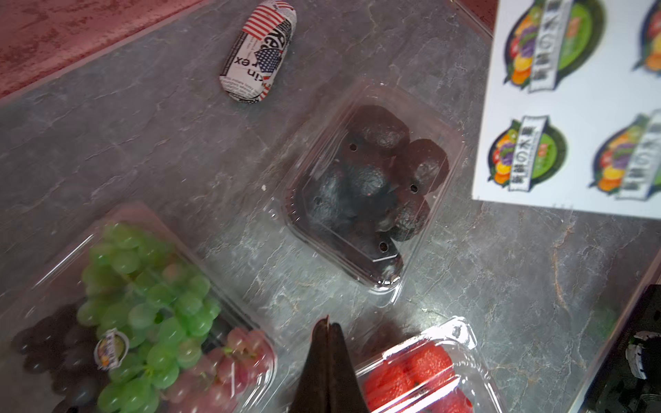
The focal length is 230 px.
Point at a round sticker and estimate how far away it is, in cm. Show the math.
Pixel: (111, 349)
Edge pixels: (98, 342), (124, 359)
Apparent span = √((124 − 98)² + (359 − 342)²) = 31 px
Physical span ≈ 2.2 cm
Depth = focal length × physical span / apparent span = 230 × 2.2 / 31 = 16.3 cm
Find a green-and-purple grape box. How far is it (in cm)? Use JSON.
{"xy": [144, 314], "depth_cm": 17.8}
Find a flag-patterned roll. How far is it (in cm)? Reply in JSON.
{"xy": [259, 53], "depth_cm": 30.3}
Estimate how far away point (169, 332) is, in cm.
17.9
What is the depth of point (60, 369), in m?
0.180
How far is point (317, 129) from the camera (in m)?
0.329
